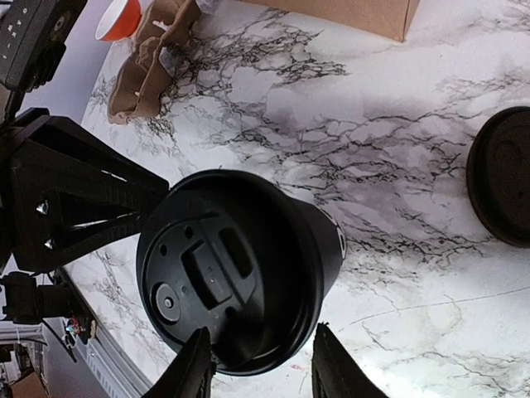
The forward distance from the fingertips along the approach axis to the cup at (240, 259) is 1.4 cm.
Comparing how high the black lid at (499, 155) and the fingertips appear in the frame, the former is higher.
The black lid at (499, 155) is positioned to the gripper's right.
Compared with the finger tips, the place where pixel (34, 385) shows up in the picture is lower.
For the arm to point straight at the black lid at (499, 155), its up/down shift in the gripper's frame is 5.5 cm up.
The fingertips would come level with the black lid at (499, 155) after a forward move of 6.0 cm.
